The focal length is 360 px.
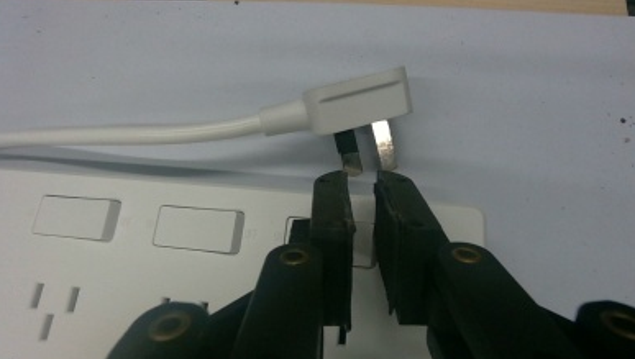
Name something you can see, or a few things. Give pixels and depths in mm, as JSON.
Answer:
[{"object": "flat white plug", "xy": [360, 104], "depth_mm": 115}, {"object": "strip", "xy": [148, 263], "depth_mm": 118}]

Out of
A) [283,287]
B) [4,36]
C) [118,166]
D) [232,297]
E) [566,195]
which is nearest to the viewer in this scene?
[283,287]

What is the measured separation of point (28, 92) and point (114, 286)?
0.381ft

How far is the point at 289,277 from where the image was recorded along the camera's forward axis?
0.064 meters

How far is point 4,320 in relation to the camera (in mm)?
118

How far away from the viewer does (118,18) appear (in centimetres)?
17.7

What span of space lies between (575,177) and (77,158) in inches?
8.14

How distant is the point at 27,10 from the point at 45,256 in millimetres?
139

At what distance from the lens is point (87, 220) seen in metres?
0.123

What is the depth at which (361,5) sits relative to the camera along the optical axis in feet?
0.542

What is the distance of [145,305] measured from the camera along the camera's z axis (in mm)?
114

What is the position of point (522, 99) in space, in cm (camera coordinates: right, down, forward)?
(8.6, -3.4, 14.6)

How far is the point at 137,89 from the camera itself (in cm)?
16.6

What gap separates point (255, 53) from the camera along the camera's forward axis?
164 mm

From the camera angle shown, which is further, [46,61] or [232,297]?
[46,61]

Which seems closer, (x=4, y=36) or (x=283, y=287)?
(x=283, y=287)

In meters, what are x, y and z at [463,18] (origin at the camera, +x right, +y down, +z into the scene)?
(0.066, -0.073, 0.158)

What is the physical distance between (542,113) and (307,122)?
9.8 cm
